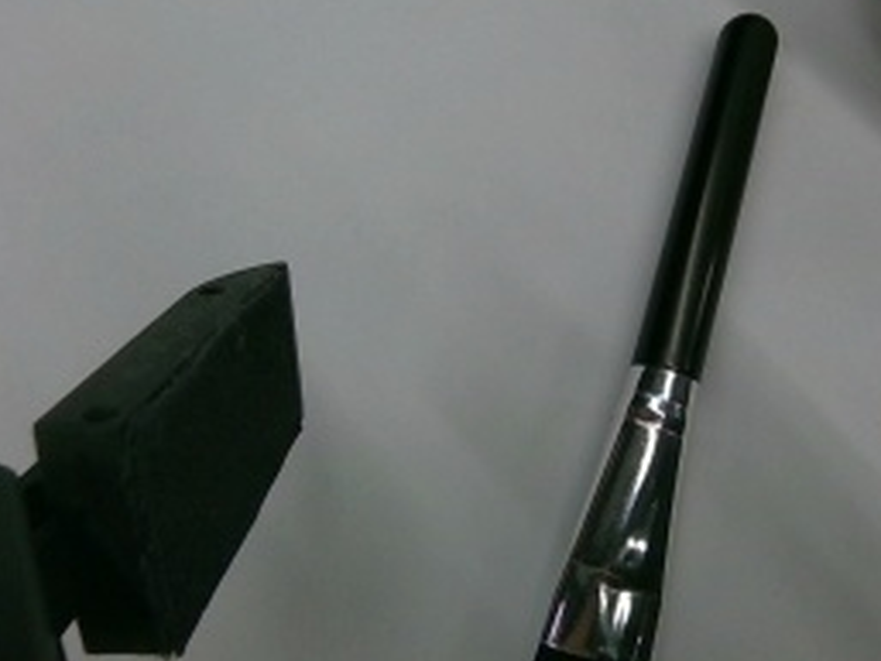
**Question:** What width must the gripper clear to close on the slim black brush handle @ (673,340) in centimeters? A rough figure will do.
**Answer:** approximately 1 cm

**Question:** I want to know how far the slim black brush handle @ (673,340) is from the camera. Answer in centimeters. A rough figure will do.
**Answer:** approximately 13 cm

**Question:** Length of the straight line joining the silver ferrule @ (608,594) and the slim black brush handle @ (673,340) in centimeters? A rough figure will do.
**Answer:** approximately 4 cm

